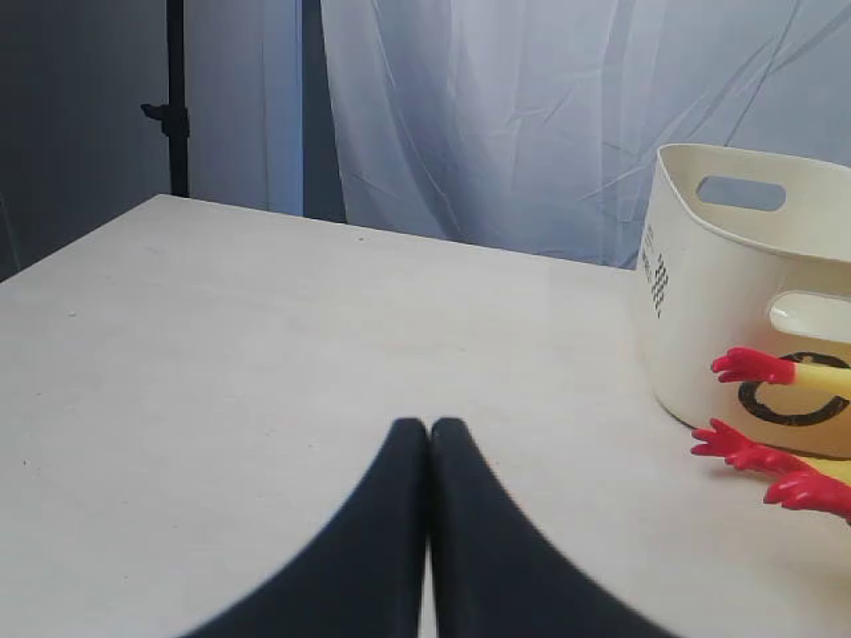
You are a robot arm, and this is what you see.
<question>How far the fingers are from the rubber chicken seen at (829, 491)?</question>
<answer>Around 25.3 cm, I'd say.</answer>
